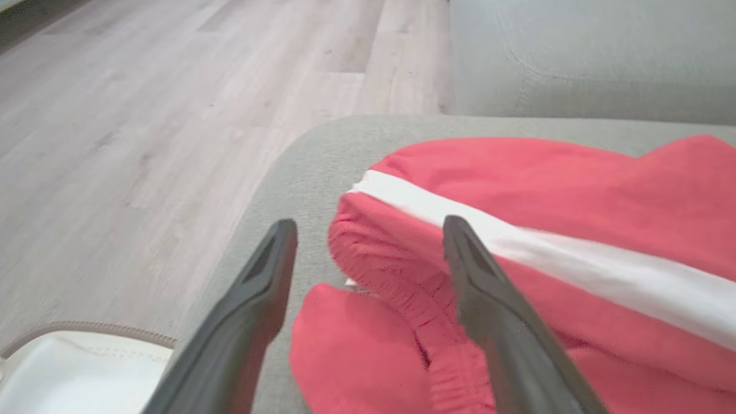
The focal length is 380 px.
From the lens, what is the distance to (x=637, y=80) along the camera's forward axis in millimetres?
459

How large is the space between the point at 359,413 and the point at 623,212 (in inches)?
5.45

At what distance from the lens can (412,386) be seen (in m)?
0.161

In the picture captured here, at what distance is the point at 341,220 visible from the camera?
16.7 cm

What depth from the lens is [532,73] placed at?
493 mm

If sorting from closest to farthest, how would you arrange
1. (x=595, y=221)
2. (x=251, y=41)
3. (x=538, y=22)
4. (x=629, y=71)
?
(x=595, y=221), (x=629, y=71), (x=538, y=22), (x=251, y=41)

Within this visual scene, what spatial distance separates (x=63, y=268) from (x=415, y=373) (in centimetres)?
82.2

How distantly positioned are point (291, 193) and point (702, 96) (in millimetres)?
520

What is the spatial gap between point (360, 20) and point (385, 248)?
4.940 feet

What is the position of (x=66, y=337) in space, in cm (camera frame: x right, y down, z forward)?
(-38.3, 16.7, 46.7)

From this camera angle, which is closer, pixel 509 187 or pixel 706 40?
pixel 509 187

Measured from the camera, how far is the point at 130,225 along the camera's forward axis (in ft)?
2.554

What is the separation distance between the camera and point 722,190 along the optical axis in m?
0.152

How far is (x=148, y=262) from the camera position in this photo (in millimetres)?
715

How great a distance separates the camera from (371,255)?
0.163m

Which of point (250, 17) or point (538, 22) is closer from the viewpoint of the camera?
point (538, 22)

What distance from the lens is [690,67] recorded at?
45.6 cm

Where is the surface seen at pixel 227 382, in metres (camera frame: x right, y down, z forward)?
(-0.024, 0.030, 0.065)

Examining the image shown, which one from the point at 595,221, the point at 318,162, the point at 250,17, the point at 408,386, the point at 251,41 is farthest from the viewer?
the point at 250,17

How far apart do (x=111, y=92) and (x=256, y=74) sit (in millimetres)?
463

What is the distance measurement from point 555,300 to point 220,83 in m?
1.234

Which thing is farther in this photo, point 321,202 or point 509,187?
point 321,202

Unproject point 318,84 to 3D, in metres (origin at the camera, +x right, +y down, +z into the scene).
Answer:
(-0.150, -0.374, 1.131)
